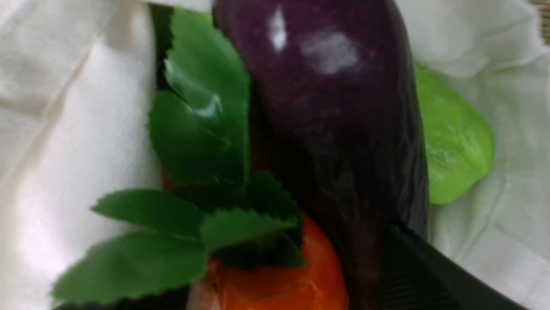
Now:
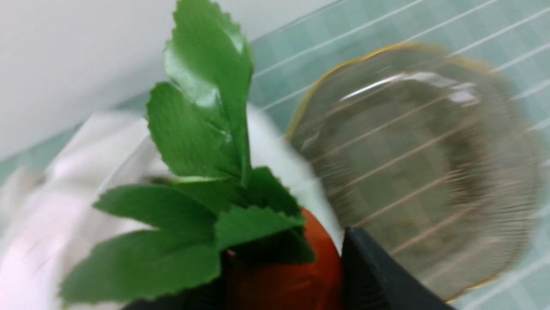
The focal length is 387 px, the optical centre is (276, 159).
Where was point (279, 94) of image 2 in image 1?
out of view
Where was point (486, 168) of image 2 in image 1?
out of view
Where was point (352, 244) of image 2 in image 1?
on the gripper
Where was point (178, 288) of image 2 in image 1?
on the gripper
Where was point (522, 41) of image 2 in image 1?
out of view
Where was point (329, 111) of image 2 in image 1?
out of view
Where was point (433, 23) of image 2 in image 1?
out of view
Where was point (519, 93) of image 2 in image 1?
out of view
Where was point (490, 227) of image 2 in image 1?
out of view
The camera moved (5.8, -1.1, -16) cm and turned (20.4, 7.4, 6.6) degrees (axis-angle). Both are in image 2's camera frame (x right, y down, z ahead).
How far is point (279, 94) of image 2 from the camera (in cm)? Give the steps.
In image 1: out of view, so can't triangulate
Depth ~ 44.6 cm
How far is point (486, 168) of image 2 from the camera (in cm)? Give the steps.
In image 1: out of view, so can't triangulate
Depth ~ 42.6 cm
